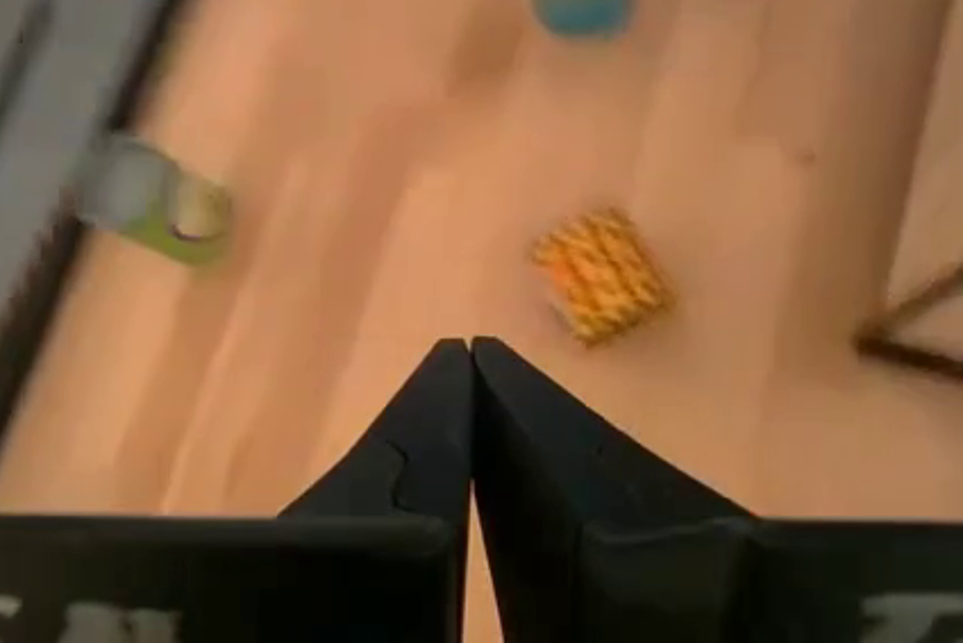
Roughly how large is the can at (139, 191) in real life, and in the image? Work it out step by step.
Real size ≈ 10.4 cm
Edges: (84, 168), (228, 229)
Size in pixels = √((228 − 84)² + (229 − 168)²) = 156 px
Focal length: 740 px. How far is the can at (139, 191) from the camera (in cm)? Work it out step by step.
Distance = focal length × real size ÷ size in pixels = 740 × 10.4 ÷ 156 = 49.3 cm
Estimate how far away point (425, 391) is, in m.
0.08
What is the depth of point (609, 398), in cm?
41.8
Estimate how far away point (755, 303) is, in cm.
40.9
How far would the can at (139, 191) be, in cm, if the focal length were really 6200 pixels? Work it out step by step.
Distance = focal length × real size ÷ size in pixels = 6200 × 10.4 ÷ 156 = 413.3 cm
